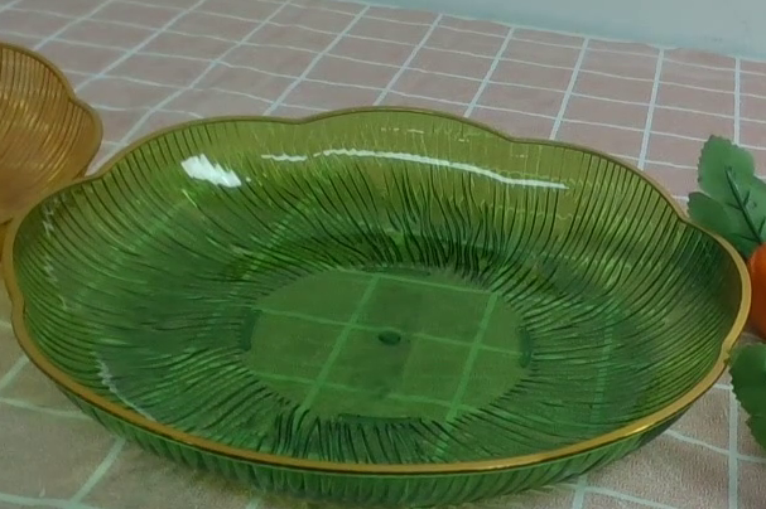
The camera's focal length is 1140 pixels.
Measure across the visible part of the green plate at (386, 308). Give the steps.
Real size: about 23.3 cm
Edges: (13, 308), (746, 308)
Size in pixels = 746 - 13 = 733 px
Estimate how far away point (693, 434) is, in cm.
38.6
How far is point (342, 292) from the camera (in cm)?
44.0
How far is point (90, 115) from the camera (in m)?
0.471
